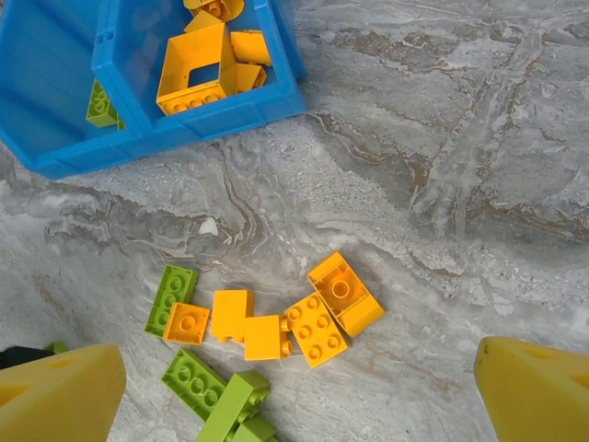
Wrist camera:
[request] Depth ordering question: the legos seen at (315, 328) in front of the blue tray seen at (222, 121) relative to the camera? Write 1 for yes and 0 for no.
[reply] 1
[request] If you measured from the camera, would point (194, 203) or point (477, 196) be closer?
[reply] Point (477, 196).
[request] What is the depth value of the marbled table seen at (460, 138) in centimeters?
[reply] Roughly 29.8cm.
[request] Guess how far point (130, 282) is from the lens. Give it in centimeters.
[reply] Roughly 36.1cm.
